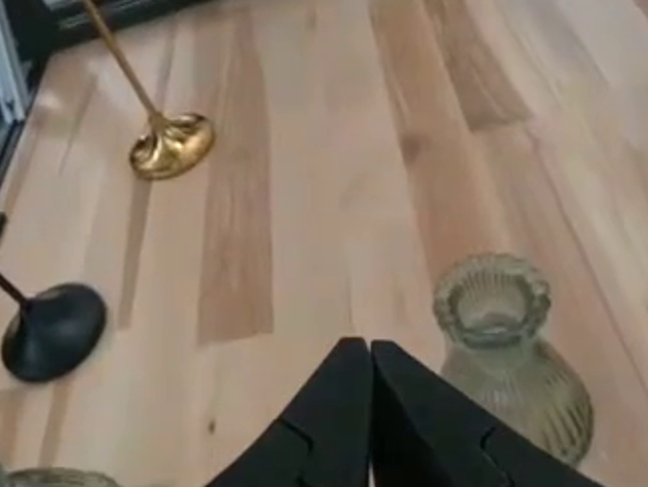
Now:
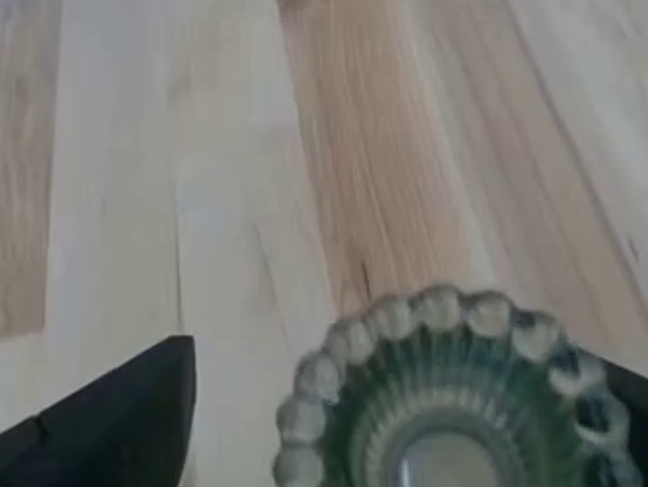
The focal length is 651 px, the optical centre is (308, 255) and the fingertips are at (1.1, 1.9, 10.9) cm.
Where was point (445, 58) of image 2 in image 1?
[502, 185]
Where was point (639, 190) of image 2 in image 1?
[610, 254]
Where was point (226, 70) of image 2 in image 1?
[372, 192]
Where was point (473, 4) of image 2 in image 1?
[519, 155]
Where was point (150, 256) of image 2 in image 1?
[333, 292]
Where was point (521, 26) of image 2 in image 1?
[546, 166]
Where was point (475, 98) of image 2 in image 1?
[519, 207]
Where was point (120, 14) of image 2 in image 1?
[306, 162]
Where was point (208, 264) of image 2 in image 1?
[367, 296]
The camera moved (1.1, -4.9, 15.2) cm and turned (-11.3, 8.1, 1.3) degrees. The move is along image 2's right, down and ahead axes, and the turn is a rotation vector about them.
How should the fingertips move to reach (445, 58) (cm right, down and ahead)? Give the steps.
Match in image 1: (502, 185)
Lens distortion: small
With the camera's turn undone = (502, 185) rotated by (11.3, -8.1, -1.3) degrees = (408, 51)
Shift in x = 408 - 445 = -37 px
Pixels from centre = 408 - 308 = 100 px
Depth = (focal length * move right - pixels from centre * move ahead) / shift = (651 * 1.1 - 100 * 15.2) / (-37) = (716.1 - 1520) / (-37) = -803.9 / (-37) = 21.7 cm
Right of the camera = (x - centre x) * depth / focal length = (445 - 308) * 21.7 / 651 = 4.6 cm
Down from the camera = (y - centre y) * depth / focal length = (58 - 255) * 21.7 / 651 = -6.6 cm
Offset = (right, down, depth) - fingertips = (4.6, -6.6, 21.7) - (1.1, 1.9, 10.9) = (3.5, -8.5, 10.8) cm
Between the fingers? no
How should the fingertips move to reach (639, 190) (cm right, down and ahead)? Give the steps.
Match in image 1: (610, 254)
Lens distortion: small
With the camera's turn undone = (610, 254) rotated by (11.3, -8.1, -1.3) degrees = (507, 122)
Shift in x = 507 - 639 = -132 px
Pixels from centre = 507 - 308 = 199 px
Depth = (focal length * move right - pixels from centre * move ahead) / shift = (651 * 1.1 - 199 * 15.2) / (-132) = (716.1 - 3024.8) / (-132) = -2308.7 / (-132) = 17.5 cm
Right of the camera = (x - centre x) * depth / focal length = (639 - 308) * 17.5 / 651 = 8.9 cm
Down from the camera = (y - centre y) * depth / focal length = (190 - 255) * 17.5 / 651 = -1.7 cm
Offset = (right, down, depth) - fingertips = (8.9, -1.7, 17.5) - (1.1, 1.9, 10.9) = (7.8, -3.6, 6.6) cm
Between the fingers? no
